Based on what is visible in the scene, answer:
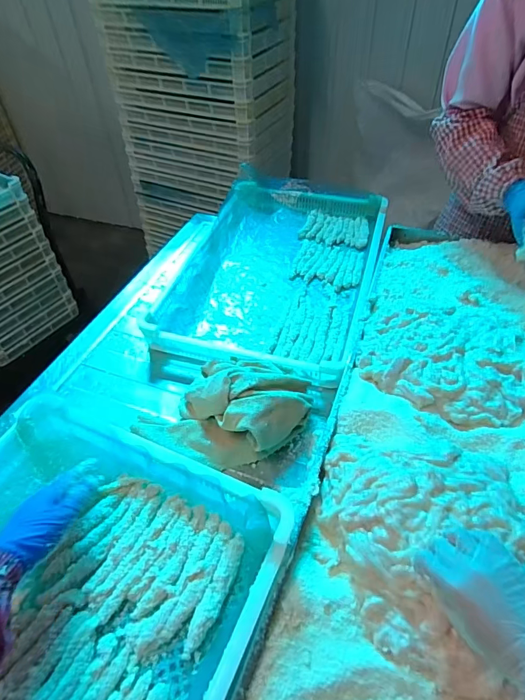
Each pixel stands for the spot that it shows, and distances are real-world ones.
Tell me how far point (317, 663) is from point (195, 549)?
0.539 ft

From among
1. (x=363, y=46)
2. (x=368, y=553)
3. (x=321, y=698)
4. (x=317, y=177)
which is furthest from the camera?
(x=317, y=177)

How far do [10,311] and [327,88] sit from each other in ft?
5.113

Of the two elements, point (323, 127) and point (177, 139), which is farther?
point (323, 127)

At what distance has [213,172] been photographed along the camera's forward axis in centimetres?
166.2

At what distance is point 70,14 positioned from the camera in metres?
1.934

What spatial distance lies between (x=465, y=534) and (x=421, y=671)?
14.4 centimetres

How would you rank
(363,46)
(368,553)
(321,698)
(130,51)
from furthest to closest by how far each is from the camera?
(363,46) > (130,51) > (368,553) > (321,698)

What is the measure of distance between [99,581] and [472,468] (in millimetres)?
438

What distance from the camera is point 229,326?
83.2cm

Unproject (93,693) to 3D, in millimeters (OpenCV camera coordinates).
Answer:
(-157, 318, 395)

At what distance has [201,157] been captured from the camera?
5.395ft

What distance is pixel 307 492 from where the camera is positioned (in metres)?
0.517

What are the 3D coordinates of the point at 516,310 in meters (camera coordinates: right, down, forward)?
(0.430, -0.066, 0.720)

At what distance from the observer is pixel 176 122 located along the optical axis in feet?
5.170

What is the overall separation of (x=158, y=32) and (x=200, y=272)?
3.147 ft

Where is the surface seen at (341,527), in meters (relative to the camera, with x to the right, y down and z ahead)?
(0.090, 0.201, 0.482)

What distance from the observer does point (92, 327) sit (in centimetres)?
85.9

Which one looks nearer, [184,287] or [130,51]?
[184,287]

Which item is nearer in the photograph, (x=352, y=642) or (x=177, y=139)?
(x=352, y=642)

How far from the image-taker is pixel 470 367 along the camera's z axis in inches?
23.78

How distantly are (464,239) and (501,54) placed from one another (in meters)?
0.326

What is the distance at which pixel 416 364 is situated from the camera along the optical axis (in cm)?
61.5
